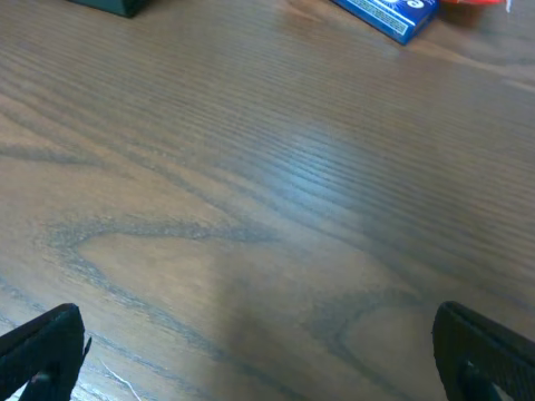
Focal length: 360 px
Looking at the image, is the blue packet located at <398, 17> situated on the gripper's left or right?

Right

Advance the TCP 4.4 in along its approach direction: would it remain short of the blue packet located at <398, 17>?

Yes

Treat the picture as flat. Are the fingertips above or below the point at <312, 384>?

Above

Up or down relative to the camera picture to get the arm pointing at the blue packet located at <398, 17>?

Up

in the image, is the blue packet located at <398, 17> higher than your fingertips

Yes

